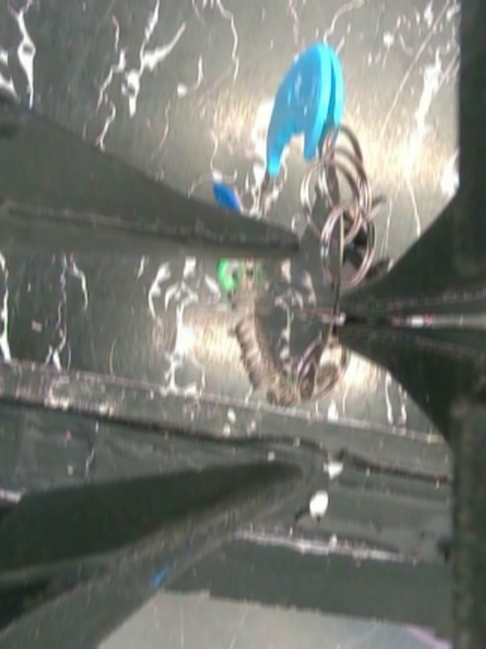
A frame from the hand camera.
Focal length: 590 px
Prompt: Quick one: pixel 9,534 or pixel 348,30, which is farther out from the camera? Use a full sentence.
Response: Out of pixel 348,30 and pixel 9,534, the one further from the camera is pixel 348,30.

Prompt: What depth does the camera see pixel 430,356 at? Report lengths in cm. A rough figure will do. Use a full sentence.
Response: From the viewpoint of this photo, pixel 430,356 is 9 centimeters away.

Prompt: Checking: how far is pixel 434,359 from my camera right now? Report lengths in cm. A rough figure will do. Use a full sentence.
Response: Along the camera's viewing axis, pixel 434,359 is 8 centimeters out.

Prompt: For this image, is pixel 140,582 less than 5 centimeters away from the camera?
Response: nope

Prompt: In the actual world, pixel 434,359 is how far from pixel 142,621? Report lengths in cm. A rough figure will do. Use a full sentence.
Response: distance from pixel 434,359 to pixel 142,621 is roughly 43 centimeters

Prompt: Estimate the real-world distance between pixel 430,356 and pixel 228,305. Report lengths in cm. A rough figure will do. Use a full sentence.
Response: Pixel 228,305 lies at a distance from pixel 430,356 of about 32 centimeters.

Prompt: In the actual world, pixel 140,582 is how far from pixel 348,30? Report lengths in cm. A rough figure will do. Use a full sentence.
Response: The distance from pixel 140,582 to pixel 348,30 is 36 centimeters.

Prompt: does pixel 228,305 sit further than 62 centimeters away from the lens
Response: nope

